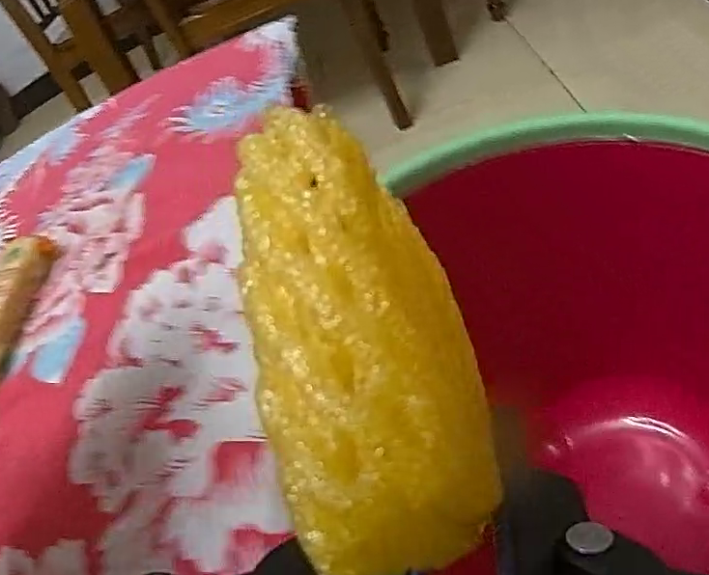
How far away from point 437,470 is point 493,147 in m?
0.23

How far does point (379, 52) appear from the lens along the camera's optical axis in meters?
1.13

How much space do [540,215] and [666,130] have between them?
0.08 metres

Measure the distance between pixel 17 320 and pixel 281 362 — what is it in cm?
26.5

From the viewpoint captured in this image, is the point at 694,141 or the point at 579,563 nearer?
the point at 579,563

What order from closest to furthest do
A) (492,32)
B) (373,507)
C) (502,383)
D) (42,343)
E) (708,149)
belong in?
(373,507) → (708,149) → (42,343) → (502,383) → (492,32)

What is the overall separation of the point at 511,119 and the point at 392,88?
0.830ft

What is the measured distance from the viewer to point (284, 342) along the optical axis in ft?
0.27

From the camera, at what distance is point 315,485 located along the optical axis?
7.3 cm

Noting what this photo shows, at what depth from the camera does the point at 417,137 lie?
119.3 centimetres

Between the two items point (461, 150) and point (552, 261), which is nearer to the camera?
point (461, 150)

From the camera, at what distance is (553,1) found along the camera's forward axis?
1.38m

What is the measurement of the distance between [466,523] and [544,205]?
0.24 m

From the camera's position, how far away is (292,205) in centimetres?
9.0

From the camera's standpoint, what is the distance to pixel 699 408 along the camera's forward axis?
0.34m

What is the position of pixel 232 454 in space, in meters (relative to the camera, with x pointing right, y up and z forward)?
(-0.041, -0.054, 0.185)

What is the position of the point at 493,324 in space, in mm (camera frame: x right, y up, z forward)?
(80, -22, 338)

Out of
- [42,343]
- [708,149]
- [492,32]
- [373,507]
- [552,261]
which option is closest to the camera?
[373,507]

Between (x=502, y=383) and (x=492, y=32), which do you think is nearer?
(x=502, y=383)

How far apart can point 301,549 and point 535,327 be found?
11.43 inches

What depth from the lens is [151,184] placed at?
1.055ft

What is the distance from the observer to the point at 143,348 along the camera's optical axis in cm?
23.4

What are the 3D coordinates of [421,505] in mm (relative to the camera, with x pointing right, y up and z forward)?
(8, -27, 70)
